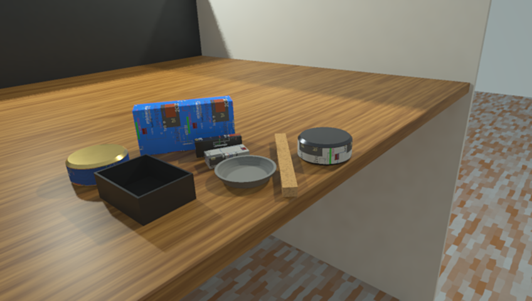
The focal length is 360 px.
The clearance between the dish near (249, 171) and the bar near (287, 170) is 0.5 centimetres.
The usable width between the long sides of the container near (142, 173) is 7.2 centimetres.
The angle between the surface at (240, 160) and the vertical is 32 degrees.
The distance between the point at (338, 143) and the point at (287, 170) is 9.0 centimetres.
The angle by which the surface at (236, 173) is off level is 0 degrees.
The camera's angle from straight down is 67 degrees.
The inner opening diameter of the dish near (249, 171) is 8.0 centimetres.
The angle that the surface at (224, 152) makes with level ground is 2 degrees.
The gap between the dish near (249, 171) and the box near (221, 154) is 0.5 centimetres.
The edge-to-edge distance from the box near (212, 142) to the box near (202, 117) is 2.1 centimetres.
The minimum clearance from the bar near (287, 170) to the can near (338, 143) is 1.4 centimetres.
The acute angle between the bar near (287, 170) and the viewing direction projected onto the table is 1 degree.
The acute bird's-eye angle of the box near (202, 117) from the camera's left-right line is 14 degrees.
